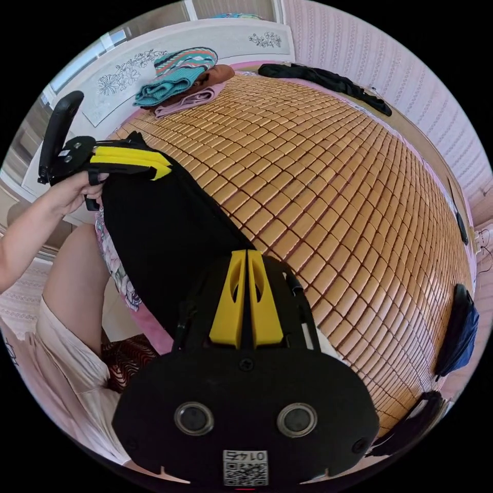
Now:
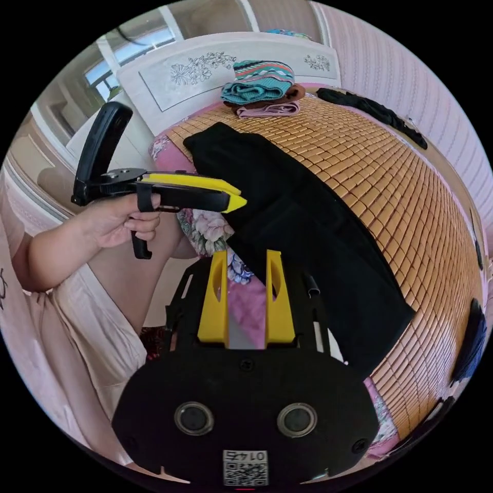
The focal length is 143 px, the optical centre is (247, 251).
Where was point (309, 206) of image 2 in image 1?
[179, 225]
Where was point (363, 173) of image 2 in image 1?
[274, 155]
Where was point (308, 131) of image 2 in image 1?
[218, 117]
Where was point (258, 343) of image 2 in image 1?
hidden
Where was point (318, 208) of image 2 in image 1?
[188, 226]
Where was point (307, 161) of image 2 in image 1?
[196, 161]
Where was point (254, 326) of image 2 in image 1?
[154, 346]
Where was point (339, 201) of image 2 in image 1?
[216, 209]
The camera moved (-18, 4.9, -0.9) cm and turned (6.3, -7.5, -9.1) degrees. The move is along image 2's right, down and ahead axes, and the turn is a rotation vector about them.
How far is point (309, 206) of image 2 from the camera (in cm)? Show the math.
Same point in image 1: (179, 225)
Lens distortion: too large to triangulate
Depth by eye ≈ 23.1 cm
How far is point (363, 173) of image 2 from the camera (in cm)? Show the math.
Same point in image 1: (274, 155)
Lens distortion: too large to triangulate
Depth by eye ≈ 25.3 cm
